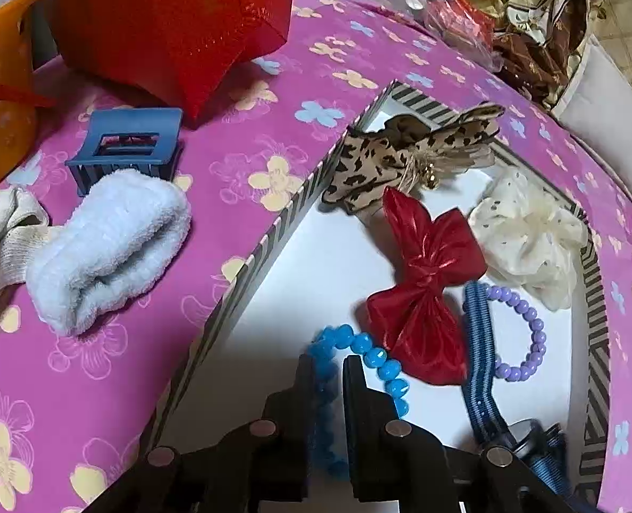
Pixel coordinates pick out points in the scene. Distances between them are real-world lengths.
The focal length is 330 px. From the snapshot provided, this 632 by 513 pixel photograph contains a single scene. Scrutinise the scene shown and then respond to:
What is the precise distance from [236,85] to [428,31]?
532 millimetres

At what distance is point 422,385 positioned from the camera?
14.9 cm

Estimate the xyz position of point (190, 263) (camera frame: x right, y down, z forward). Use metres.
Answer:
(-0.063, 0.003, 0.156)

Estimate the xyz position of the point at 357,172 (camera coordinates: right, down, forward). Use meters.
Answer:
(0.021, -0.043, 0.163)

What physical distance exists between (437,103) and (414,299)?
192 millimetres

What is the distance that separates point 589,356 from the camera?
16.8 cm

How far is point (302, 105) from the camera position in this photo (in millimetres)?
252

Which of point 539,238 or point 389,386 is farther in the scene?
point 539,238

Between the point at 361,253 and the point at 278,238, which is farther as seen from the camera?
the point at 361,253

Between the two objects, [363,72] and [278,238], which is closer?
[278,238]

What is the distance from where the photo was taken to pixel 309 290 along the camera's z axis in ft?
0.531

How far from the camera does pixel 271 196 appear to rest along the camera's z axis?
0.628 ft

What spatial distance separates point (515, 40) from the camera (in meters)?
0.584

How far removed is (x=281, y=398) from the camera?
93 mm

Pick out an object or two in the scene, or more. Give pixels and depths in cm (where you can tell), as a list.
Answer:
- cream scrunchie (524, 238): 19.0 cm
- rolled white cloth (108, 243): 11.6 cm
- purple bead bracelet (529, 334)
- red bow (424, 286): 15.8 cm
- leopard bow (402, 158): 19.7 cm
- watch (480, 346): 15.0 cm

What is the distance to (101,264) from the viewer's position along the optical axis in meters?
0.112

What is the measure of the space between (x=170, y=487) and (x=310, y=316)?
0.352 feet

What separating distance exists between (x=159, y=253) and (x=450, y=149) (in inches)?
7.32
